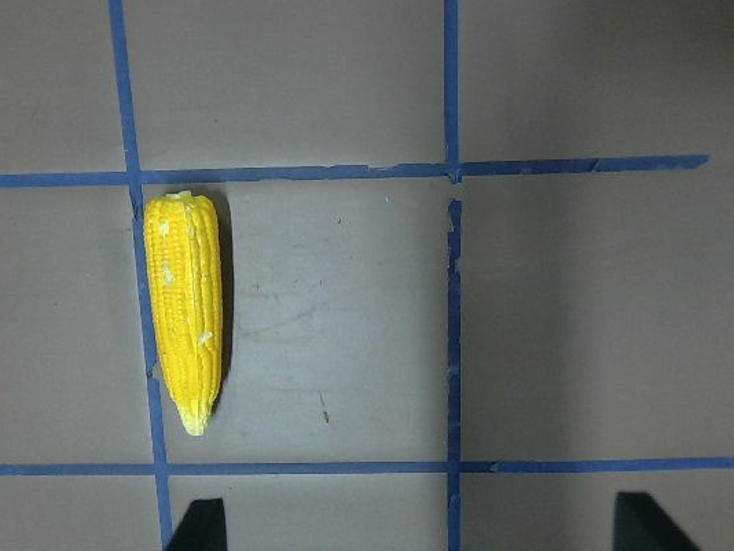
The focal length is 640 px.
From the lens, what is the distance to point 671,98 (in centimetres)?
45.7

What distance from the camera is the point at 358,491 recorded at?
20.59 inches

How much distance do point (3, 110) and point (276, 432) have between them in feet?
1.051

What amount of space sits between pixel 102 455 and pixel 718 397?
0.497m

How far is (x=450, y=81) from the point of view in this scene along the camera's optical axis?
45.9 cm

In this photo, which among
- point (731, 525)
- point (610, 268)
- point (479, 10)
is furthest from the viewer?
point (731, 525)

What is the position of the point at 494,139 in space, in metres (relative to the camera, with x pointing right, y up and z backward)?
(0.093, 0.099, -0.466)

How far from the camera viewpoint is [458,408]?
1.663ft

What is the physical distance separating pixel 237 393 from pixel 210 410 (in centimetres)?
2.8

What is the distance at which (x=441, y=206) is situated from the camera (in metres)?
0.476

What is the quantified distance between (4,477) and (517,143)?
49.5cm

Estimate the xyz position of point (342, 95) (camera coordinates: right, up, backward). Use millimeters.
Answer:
(-17, 130, -463)

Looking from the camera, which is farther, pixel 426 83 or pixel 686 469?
pixel 686 469

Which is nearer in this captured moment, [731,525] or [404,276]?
[404,276]

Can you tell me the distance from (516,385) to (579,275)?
0.099 meters

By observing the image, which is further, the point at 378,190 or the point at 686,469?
the point at 686,469

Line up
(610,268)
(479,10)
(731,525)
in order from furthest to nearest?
(731,525)
(610,268)
(479,10)

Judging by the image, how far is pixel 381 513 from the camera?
526mm

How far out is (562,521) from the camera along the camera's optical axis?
1.716 ft

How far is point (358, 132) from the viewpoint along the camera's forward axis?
0.468m

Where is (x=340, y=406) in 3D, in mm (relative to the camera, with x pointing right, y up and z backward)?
(-21, -105, -509)

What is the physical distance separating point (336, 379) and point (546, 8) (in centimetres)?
31.4

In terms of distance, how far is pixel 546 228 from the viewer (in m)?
0.477
